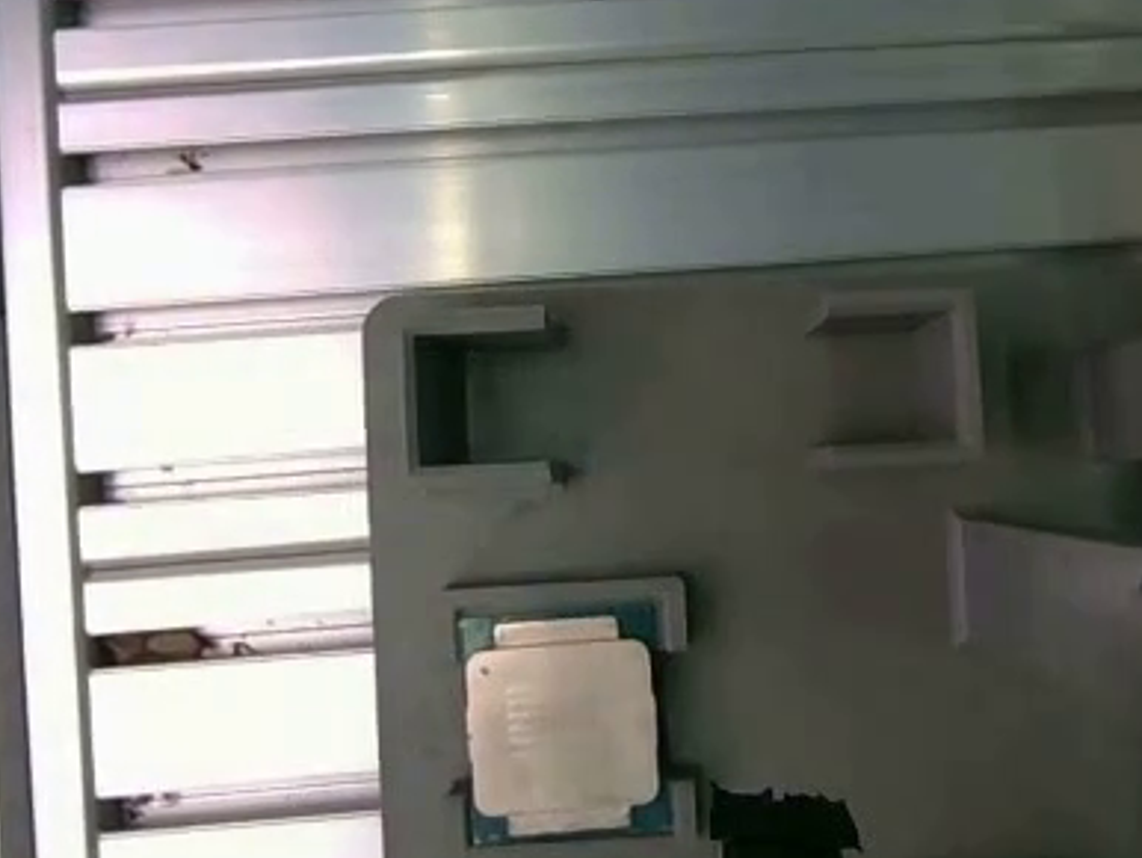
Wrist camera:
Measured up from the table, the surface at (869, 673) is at 0.00 meters.
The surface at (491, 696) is 0.02 meters above the table.
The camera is 0.29 meters above the table.
